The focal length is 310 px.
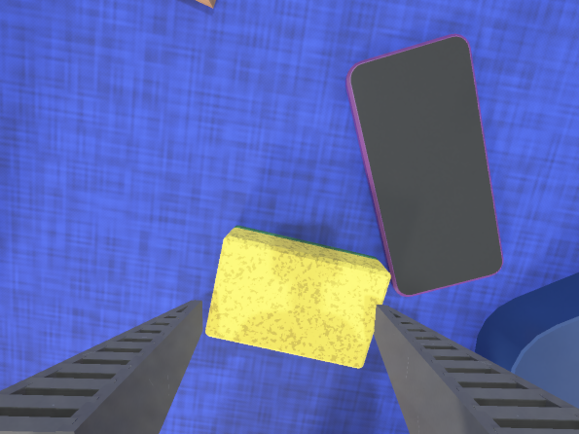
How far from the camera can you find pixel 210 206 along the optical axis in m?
0.196

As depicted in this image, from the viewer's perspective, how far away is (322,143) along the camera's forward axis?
0.188m

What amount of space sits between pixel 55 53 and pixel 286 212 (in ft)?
0.528

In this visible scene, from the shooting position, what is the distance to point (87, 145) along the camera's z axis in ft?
0.626

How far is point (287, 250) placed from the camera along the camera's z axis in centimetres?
16.9

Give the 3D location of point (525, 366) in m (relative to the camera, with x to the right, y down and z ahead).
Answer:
(0.161, 0.101, 0.209)

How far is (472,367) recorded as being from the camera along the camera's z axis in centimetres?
8.4

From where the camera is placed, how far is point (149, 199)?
19.6 cm

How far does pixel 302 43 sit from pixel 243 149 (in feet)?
0.224

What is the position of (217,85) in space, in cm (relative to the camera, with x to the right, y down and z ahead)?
(-4.2, -7.7, 18.3)

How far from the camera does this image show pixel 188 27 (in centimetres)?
17.8

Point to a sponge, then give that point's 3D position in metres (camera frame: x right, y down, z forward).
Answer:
[296, 297], at (0.004, 0.044, 0.173)

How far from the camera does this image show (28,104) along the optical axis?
0.614 ft

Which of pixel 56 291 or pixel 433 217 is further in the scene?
pixel 56 291

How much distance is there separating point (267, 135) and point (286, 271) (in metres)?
0.081

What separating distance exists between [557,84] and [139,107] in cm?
24.3

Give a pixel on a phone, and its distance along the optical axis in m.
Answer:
(427,164), 0.181 m

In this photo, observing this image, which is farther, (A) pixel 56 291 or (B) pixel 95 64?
(A) pixel 56 291
